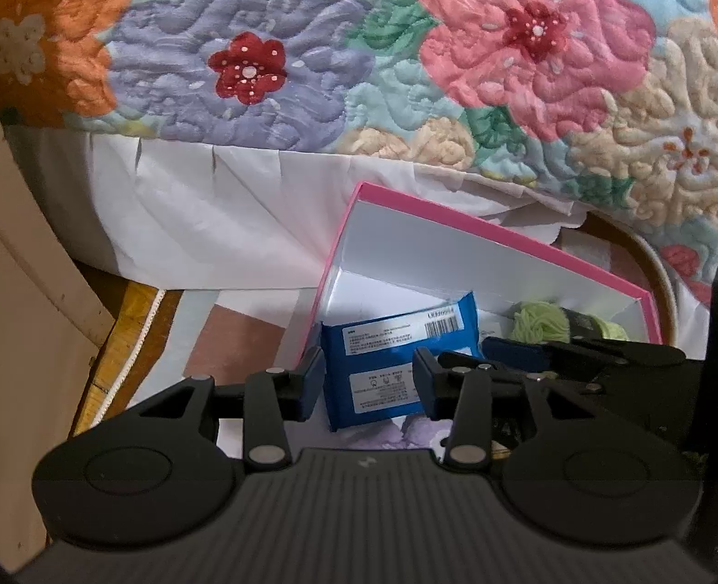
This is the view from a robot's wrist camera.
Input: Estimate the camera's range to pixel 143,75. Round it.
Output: 14 cm
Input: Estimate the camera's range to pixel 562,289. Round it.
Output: 25 cm
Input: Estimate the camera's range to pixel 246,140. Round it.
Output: 20 cm
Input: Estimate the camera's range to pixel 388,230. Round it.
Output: 25 cm
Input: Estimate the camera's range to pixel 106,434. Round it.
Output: 6 cm
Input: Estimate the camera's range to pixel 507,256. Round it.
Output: 24 cm
